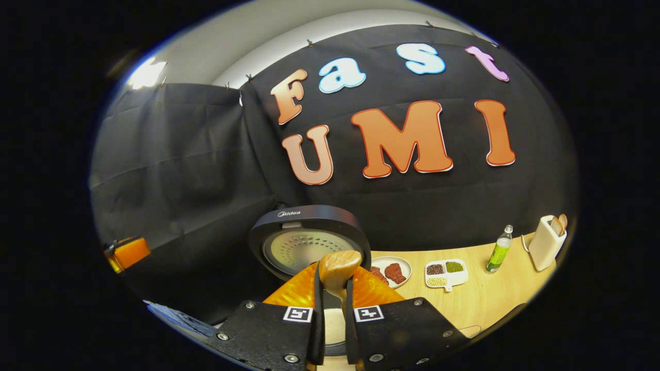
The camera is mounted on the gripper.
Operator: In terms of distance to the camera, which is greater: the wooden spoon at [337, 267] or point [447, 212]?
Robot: point [447, 212]
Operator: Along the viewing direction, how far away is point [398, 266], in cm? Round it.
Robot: approximately 55 cm
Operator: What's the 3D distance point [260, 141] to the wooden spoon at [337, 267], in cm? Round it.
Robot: approximately 105 cm
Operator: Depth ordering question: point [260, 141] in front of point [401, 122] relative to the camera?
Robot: no
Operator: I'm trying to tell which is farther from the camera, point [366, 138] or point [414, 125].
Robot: point [366, 138]
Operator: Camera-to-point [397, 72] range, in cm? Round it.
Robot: approximately 47 cm
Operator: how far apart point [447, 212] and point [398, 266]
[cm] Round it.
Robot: approximately 32 cm
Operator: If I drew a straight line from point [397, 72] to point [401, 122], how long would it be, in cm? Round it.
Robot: approximately 27 cm
